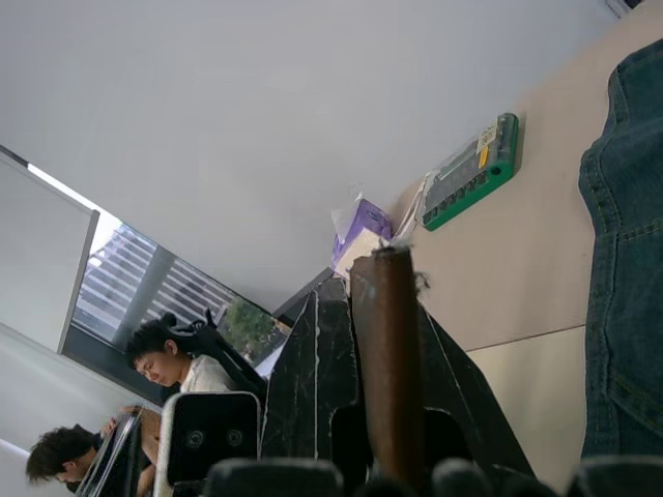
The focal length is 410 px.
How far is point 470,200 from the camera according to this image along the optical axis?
1.597 ft

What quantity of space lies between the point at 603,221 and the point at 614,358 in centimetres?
10.9

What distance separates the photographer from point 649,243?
0.245 metres

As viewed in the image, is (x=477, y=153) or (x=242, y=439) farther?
(x=477, y=153)

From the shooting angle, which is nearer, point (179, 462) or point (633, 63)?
point (179, 462)

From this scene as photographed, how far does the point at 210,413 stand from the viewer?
0.186 meters

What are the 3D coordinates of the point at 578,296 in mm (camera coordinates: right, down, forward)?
(166, 30, 275)

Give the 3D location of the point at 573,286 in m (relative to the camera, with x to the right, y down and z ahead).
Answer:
(0.168, 0.024, 0.284)

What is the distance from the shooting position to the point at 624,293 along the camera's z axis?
239 mm

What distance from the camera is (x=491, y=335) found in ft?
1.066

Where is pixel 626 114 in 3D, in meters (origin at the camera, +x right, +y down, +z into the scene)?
(0.237, -0.112, 0.326)

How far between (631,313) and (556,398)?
0.065m

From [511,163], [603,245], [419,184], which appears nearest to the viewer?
[603,245]

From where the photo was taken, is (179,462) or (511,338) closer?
(179,462)

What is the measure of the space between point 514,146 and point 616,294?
0.913 feet

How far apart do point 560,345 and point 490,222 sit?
0.191 metres

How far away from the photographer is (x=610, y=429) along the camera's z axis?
201 millimetres

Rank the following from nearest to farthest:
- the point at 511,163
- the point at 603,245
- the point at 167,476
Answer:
1. the point at 167,476
2. the point at 603,245
3. the point at 511,163

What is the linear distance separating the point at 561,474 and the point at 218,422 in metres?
0.181

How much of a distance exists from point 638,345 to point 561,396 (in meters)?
0.053

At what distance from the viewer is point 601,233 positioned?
0.919 ft

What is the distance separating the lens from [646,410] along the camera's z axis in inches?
7.58

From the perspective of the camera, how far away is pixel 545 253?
0.327m
